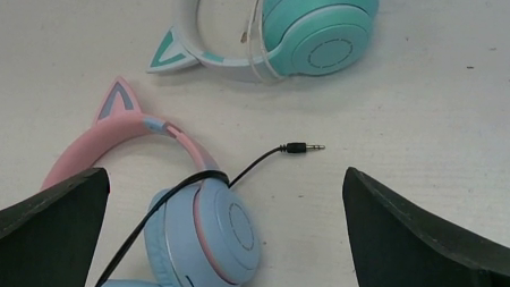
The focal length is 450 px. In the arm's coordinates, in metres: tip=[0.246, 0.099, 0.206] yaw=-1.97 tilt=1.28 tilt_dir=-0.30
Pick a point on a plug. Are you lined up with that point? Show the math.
Plug: at (305, 145)
Where the gripper would land if it went straight down: (316, 248)
Error right in the image ≈ -0.004 m
Error up in the image ≈ 0.077 m
Image right, in the arm's axes = (cos(yaw), sin(yaw)) = (cos(-1.97), sin(-1.97)) = (-0.389, -0.921)
Image up, in the arm's axes = (-sin(yaw), cos(yaw)) = (0.921, -0.389)
Move = error right * image right + error up * image up = -0.004 * (-0.389, -0.921) + 0.077 * (0.921, -0.389) = (0.072, -0.026) m
Goal = tip + move = (0.246, 0.099) + (0.072, -0.026) = (0.318, 0.073) m
Length of the move = sqrt(0.072^2 + (-0.026)^2) = 0.077 m
Lined up (within 0.02 m)? 0.077 >= 0.02, so no
